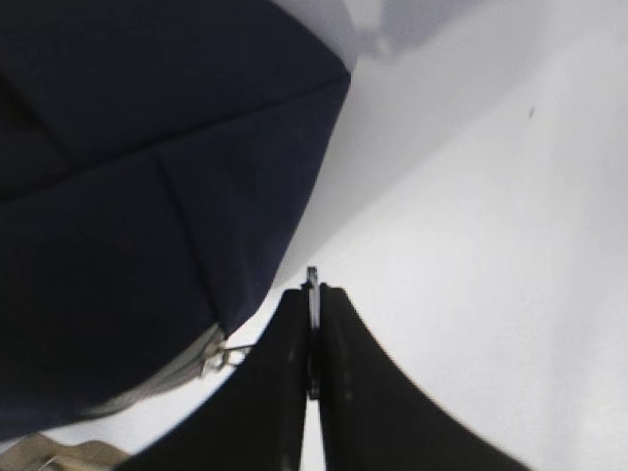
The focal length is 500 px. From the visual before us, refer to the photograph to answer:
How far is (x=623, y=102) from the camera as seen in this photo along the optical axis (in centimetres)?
15.4

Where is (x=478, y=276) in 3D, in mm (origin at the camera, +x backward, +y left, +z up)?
(-199, -65, -16)

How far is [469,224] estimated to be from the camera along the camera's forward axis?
19.3cm

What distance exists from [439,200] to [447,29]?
6.2 centimetres

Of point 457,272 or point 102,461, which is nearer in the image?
point 457,272

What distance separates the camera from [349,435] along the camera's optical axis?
0.065 meters

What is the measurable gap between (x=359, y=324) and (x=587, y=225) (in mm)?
114

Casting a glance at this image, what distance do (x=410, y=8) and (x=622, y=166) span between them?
8.7 cm

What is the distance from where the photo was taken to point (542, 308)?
0.626 ft

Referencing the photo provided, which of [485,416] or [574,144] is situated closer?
[574,144]

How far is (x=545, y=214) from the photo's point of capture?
17.8 centimetres

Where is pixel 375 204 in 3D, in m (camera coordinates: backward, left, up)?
(-0.210, -0.026, 0.013)

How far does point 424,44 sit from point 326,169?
6.4 cm

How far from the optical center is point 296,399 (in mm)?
76

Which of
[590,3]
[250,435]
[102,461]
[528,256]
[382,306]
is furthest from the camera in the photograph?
[102,461]

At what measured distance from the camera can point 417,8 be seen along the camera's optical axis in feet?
0.567

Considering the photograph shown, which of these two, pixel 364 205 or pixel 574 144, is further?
pixel 364 205

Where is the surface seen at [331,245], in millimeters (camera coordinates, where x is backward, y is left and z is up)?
(-228, -8, -5)

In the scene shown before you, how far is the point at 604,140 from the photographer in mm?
160

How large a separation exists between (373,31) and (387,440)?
0.156 metres

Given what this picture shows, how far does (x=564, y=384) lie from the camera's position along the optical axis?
0.198 m

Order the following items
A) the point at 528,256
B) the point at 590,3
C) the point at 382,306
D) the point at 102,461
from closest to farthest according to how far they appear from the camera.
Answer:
the point at 590,3, the point at 528,256, the point at 382,306, the point at 102,461

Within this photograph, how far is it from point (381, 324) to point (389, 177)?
70 mm
